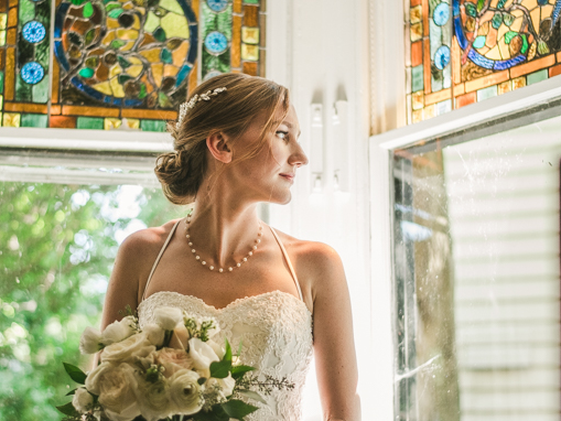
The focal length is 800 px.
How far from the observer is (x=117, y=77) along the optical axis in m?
3.27

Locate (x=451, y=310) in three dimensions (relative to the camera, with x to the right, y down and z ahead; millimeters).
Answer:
(625, 365, 2949)

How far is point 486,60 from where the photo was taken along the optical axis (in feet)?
9.66

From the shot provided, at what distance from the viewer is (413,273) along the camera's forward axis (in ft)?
10.2

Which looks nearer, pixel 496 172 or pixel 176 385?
pixel 176 385

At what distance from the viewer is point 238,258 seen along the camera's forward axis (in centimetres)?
247

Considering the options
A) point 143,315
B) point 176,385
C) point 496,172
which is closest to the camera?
point 176,385

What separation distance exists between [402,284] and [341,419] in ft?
3.10

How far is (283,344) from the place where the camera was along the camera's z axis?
2.27m

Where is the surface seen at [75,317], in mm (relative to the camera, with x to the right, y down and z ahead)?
(-812, 425, 3157)

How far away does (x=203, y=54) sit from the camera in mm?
3329

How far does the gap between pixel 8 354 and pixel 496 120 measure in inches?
80.3

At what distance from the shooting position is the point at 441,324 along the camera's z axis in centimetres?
298

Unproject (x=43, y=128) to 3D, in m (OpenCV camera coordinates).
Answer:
(-0.94, -0.33, 3.16)

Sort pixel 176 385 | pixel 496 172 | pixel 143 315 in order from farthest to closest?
1. pixel 496 172
2. pixel 143 315
3. pixel 176 385

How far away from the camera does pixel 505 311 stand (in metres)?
2.77

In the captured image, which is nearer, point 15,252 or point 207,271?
point 207,271

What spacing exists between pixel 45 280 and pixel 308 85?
1318mm

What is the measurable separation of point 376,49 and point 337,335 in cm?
142

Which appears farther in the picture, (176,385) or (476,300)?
(476,300)

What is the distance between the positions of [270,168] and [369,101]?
1.08 metres

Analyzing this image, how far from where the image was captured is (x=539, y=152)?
2724 millimetres

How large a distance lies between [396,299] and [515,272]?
56 cm
